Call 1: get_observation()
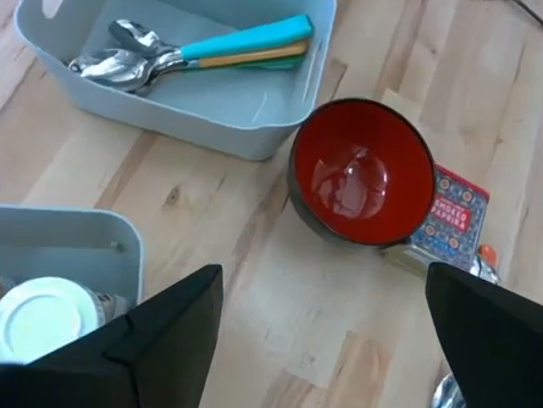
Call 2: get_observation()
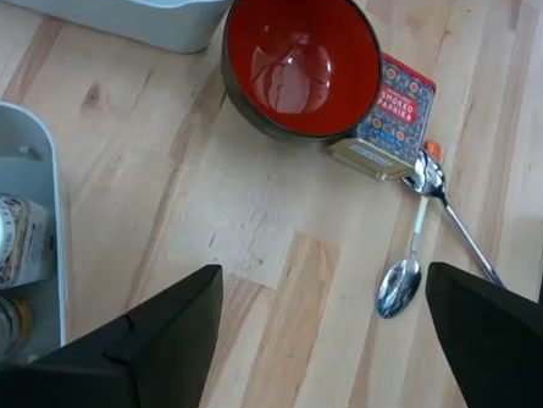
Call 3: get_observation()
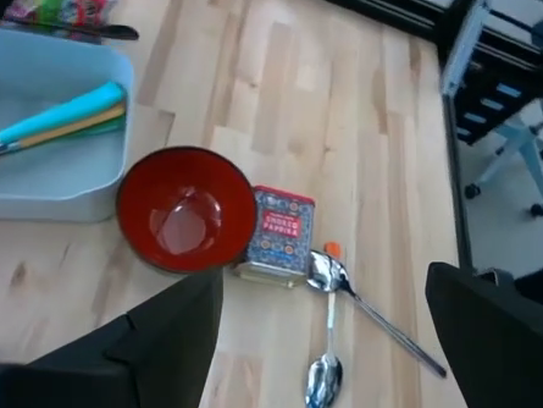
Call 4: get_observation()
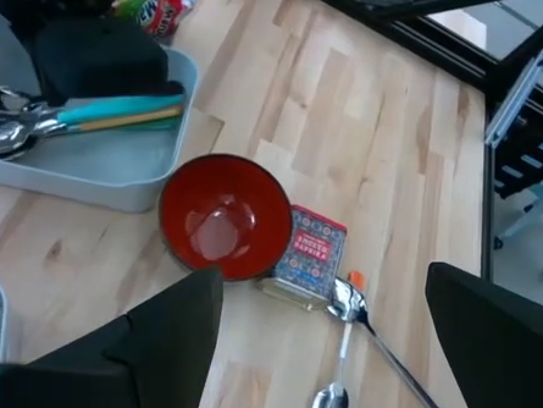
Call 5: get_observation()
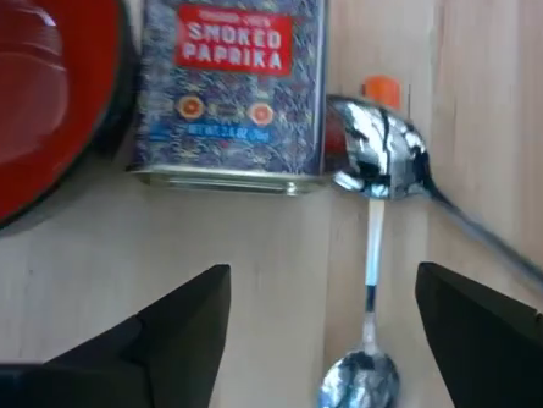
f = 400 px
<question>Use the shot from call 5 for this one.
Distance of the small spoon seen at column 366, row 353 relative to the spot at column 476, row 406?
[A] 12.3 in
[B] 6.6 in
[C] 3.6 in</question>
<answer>[C]</answer>
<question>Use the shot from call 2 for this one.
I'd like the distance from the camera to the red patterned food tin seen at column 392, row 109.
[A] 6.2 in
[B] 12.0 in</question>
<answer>[B]</answer>
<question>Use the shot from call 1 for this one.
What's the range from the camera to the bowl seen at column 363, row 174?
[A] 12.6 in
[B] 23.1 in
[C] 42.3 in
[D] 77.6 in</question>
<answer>[A]</answer>
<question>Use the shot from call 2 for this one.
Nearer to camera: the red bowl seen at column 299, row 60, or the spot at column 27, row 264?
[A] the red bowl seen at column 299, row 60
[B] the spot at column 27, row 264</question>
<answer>[B]</answer>
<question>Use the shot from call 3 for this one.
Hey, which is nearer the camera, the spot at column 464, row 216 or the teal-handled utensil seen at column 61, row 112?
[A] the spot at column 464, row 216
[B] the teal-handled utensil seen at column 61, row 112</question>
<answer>[B]</answer>
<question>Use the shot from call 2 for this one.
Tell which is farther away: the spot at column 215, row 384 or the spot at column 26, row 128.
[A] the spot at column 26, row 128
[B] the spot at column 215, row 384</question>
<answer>[B]</answer>
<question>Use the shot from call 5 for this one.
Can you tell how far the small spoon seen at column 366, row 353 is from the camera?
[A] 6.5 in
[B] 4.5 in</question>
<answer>[A]</answer>
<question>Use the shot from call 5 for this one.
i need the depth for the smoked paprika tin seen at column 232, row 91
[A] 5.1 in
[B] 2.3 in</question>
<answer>[A]</answer>
